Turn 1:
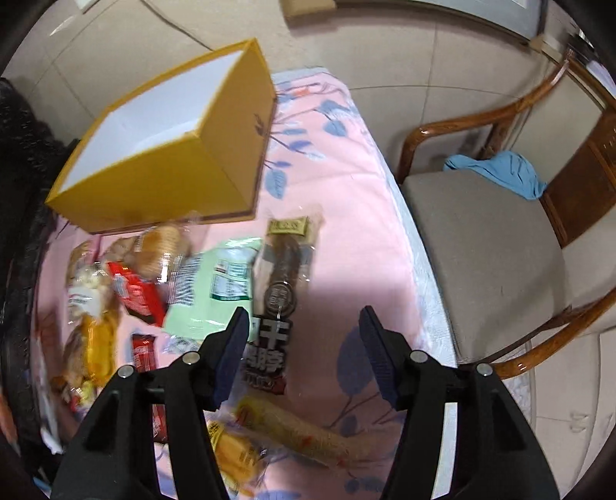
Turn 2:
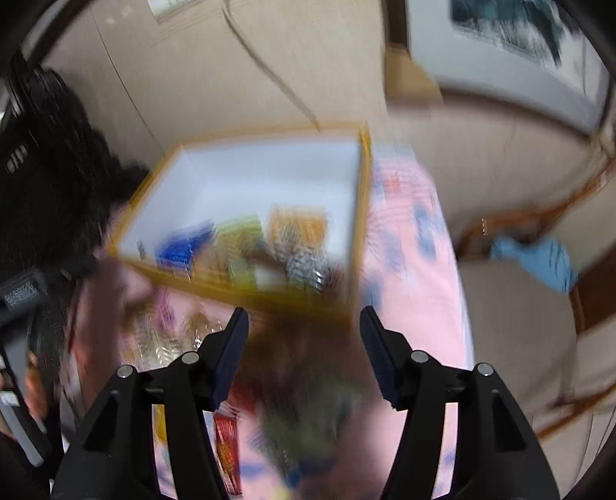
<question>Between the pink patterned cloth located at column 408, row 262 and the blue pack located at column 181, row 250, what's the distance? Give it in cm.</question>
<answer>32.5 cm</answer>
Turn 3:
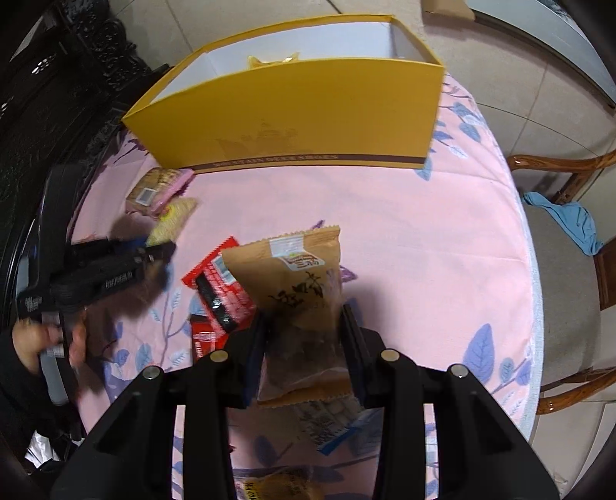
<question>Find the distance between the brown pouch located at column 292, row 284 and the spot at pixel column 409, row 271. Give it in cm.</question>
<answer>11.9 cm</answer>
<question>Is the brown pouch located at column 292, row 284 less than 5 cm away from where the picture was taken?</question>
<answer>no</answer>
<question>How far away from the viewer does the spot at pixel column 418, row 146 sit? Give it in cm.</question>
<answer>18.4 cm</answer>
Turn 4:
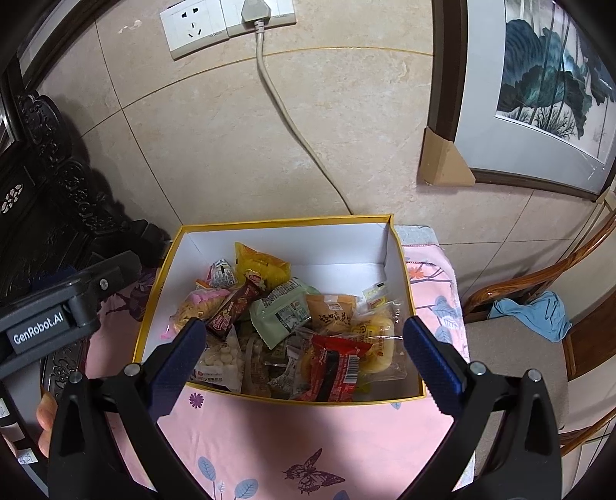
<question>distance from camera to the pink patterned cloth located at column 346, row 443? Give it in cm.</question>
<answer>22.7 cm</answer>
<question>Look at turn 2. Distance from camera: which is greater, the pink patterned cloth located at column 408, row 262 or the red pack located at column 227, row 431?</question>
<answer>the pink patterned cloth</answer>
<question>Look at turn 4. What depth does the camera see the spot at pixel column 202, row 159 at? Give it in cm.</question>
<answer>33.9 cm</answer>
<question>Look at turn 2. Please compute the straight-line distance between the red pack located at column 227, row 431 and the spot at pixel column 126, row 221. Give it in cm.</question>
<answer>30.8 cm</answer>
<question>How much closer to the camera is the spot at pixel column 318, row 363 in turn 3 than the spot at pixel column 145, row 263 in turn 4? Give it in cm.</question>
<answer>33.5 cm</answer>
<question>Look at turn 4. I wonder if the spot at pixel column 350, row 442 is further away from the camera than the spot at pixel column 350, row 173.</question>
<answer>no</answer>
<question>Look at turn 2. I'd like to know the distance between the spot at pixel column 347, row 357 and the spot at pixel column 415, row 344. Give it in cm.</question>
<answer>8.0 cm</answer>
